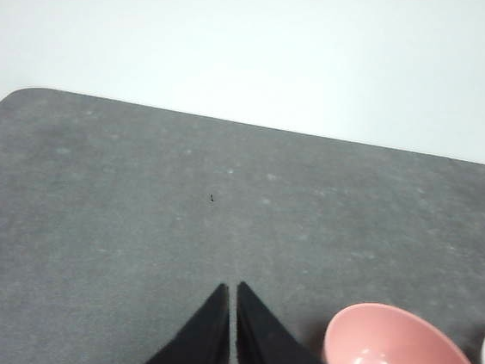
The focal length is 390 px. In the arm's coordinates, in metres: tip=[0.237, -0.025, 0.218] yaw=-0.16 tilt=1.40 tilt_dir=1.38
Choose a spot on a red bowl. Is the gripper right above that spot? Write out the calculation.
Red bowl: pixel (401, 358)
Where the gripper would land: below the picture
Gap right in the picture ≈ 0.178 m
Gap up in the picture ≈ 0.133 m
Picture right, in the arm's axes = (cos(yaw), sin(yaw)) = (cos(-0.16), sin(-0.16)) = (0.987, -0.159)
Picture up, in the arm's axes = (-sin(yaw), cos(yaw)) = (0.159, 0.987)
Move = gap right · picture right + gap up · picture up = 0.178 · (0.987, -0.159) + 0.133 · (0.159, 0.987) = (0.197, 0.103) m
New position = tip + move = (0.237, -0.025) + (0.197, 0.103) = (0.434, 0.078) m
Distance to move = √(0.197² + 0.103²) = 0.222 m
Lined up (within 0.02 m)? 0.222 ≥ 0.02, so no
